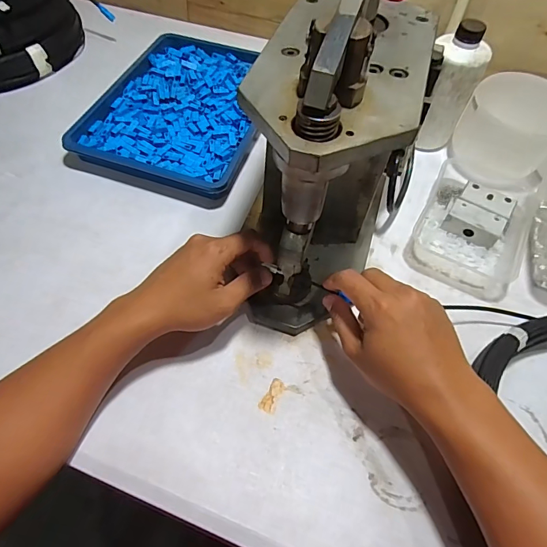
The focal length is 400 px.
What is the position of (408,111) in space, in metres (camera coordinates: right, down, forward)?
(0.097, -0.117, 0.293)

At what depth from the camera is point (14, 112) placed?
591mm

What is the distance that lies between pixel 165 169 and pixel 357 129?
31.6 centimetres

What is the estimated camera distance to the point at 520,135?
53.2cm

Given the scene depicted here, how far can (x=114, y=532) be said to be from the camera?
0.892m

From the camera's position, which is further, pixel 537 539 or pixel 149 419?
pixel 149 419

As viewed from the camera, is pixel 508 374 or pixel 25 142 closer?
pixel 508 374

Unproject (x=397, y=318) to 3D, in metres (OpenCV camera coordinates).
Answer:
(0.096, 0.034, 0.324)

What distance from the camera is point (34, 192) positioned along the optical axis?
1.680 ft

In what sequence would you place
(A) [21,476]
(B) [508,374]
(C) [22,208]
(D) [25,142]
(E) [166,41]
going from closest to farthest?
1. (A) [21,476]
2. (B) [508,374]
3. (C) [22,208]
4. (D) [25,142]
5. (E) [166,41]

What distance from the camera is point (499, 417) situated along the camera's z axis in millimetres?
307

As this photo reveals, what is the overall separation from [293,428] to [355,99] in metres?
0.285

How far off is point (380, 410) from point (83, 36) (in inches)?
30.74

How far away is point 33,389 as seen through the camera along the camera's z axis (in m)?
0.313

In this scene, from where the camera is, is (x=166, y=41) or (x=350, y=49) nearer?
(x=350, y=49)

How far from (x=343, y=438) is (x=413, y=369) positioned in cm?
10.7

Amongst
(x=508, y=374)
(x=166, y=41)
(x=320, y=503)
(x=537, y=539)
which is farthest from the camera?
(x=166, y=41)

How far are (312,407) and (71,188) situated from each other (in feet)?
1.359

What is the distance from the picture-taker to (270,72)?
31.4cm

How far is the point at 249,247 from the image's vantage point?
1.258 feet

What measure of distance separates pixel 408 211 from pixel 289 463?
1.148ft

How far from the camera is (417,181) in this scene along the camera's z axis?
574mm

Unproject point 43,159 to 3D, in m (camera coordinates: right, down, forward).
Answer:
(-0.324, -0.161, 0.544)
